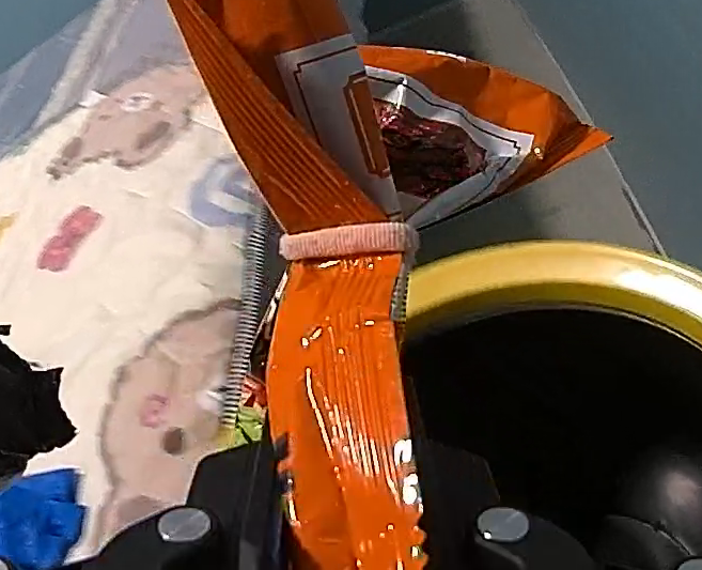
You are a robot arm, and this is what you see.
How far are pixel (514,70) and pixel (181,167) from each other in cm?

I'd say 99.2 centimeters.

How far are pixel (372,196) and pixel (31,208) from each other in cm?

I'd say 66.8 centimeters.

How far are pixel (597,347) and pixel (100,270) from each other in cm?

I'd say 39.8 centimeters.

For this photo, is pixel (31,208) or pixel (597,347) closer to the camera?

pixel (597,347)

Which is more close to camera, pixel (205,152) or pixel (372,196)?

Pixel (372,196), I think.

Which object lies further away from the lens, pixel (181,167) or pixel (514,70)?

It's pixel (514,70).

